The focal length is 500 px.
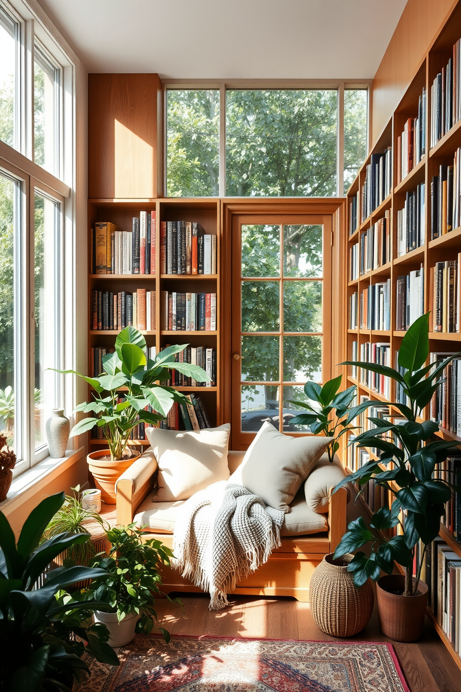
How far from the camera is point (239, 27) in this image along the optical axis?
3176mm

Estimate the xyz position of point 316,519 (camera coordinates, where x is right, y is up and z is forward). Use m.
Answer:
(0.42, -0.86, 2.46)

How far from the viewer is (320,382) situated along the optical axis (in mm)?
4039

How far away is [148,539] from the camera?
7.75 ft

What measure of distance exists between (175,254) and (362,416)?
1.78 metres

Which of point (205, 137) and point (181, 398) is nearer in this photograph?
point (181, 398)

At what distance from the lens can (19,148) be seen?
278 cm

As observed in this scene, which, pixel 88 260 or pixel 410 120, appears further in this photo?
pixel 88 260

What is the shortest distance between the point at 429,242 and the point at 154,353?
7.57ft

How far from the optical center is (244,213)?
3.97 metres

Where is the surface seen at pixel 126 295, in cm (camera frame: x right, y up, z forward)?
(-80, 39, 382)

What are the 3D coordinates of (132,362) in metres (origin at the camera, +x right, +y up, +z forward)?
(-0.60, -0.10, 3.02)

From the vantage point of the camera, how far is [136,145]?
3.74m

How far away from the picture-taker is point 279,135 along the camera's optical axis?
396 centimetres

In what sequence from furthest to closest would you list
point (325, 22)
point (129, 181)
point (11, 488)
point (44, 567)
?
1. point (129, 181)
2. point (325, 22)
3. point (11, 488)
4. point (44, 567)

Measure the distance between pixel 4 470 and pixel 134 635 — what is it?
946 millimetres

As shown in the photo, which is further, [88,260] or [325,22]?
[88,260]

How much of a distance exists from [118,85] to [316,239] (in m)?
1.91

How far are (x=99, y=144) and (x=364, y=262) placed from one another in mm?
2172

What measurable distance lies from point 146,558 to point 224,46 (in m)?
3.26

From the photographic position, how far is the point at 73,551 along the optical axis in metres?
2.19

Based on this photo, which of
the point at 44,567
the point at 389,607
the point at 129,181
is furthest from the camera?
the point at 129,181

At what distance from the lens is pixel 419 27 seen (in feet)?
8.70
